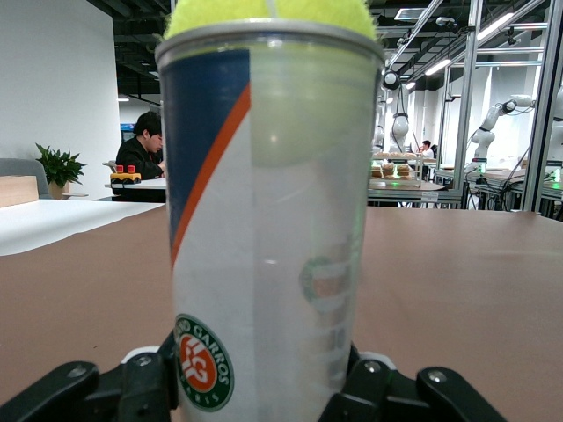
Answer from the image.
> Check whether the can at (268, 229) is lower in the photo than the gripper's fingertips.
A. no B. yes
A
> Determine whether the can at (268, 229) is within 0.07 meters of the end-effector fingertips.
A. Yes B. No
B
